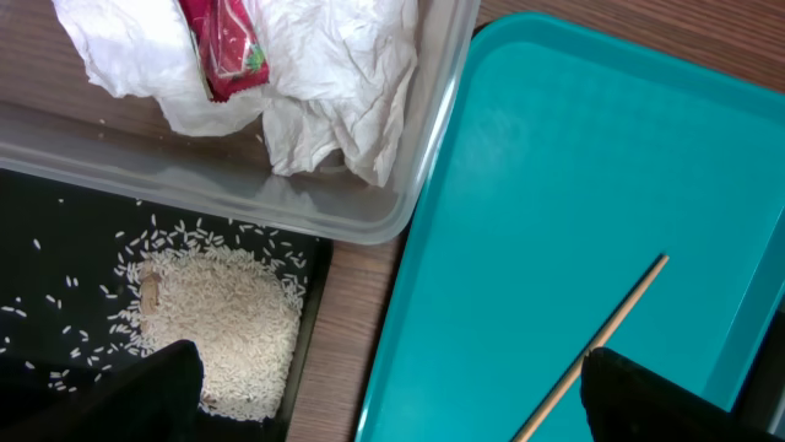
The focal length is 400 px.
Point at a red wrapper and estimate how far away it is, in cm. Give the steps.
Position in the image: (233, 62)
Edges: (198, 52), (254, 33)
Apparent span = √((254 − 198)² + (52 − 33)²) = 59 px
Physical span ≈ 3.2 cm
Distance from the camera = focal length × physical span / apparent span = 400 × 3.2 / 59 = 21.7 cm
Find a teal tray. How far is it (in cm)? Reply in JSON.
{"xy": [608, 166], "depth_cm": 28.9}
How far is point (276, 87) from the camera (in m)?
0.230
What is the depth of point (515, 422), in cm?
32.5
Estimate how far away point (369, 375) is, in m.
0.294
